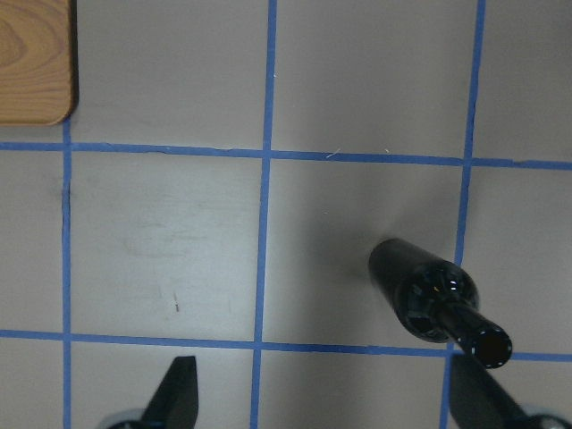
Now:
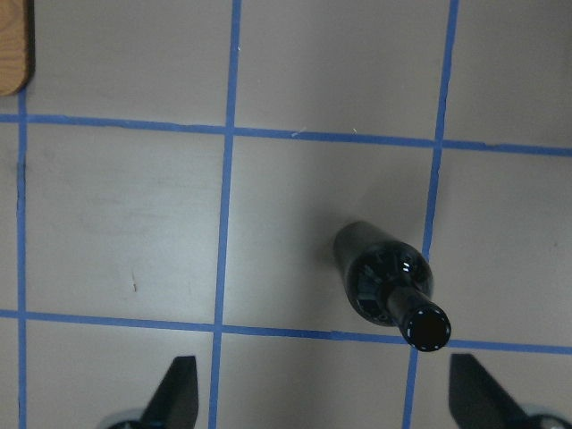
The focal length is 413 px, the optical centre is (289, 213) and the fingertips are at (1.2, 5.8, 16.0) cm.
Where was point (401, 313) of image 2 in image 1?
[460, 332]
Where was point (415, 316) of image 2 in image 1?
[478, 336]
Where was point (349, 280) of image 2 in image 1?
[398, 299]
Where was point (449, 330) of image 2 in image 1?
[510, 347]
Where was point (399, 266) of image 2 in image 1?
[446, 285]
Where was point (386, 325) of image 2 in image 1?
[435, 341]
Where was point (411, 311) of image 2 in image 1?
[473, 331]
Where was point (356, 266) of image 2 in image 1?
[404, 286]
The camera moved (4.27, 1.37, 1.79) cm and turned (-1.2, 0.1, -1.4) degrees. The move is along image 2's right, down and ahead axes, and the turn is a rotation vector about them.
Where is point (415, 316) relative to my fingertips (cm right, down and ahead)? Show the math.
Match in image 1: (478, 336)
Lens distortion: small
With the camera's turn undone = (478, 336) rotated by (1.2, -0.1, 1.4) degrees = (473, 331)
Parallax in x = 473 - 415 = 58 px
Pixels from centre = 473 - 289 = 184 px
Depth = (focal length * move right - pixels from centre * move ahead) / parallax = (413 * 4.27 - 184 * 1.79) / 58 = (1763.51 - 329.36) / 58 = 1434.15 / 58 = 24.7 cm
Right of the camera = (x - centre x) * depth / focal length = (415 - 289) * 24.7 / 413 = 7.5 cm
Down from the camera = (y - centre y) * depth / focal length = (316 - 213) * 24.7 / 413 = 6.2 cm
From the fingertips = (right, down, depth) - fingertips = (7.5, 6.2, 24.7) - (1.2, 5.8, 16.0) = (6.3, 0.4, 8.7) cm
If I closed now, would that point be between the fingertips? no
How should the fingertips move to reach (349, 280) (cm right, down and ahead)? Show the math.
Match in image 1: (398, 299)
Lens distortion: small
With the camera's turn undone = (398, 299) rotated by (1.2, -0.1, 1.4) degrees = (395, 293)
Parallax in x = 395 - 349 = 46 px
Pixels from centre = 395 - 289 = 106 px
Depth = (focal length * move right - pixels from centre * move ahead) / parallax = (413 * 4.27 - 106 * 1.79) / 46 = (1763.51 - 189.74) / 46 = 1573.77 / 46 = 34.2 cm
Right of the camera = (x - centre x) * depth / focal length = (349 - 289) * 34.2 / 413 = 5.0 cm
Down from the camera = (y - centre y) * depth / focal length = (280 - 213) * 34.2 / 413 = 5.5 cm
From the fingertips = (right, down, depth) - fingertips = (5.0, 5.5, 34.2) - (1.2, 5.8, 16.0) = (3.8, -0.3, 18.2) cm
If I closed now, would that point be between the fingertips? no
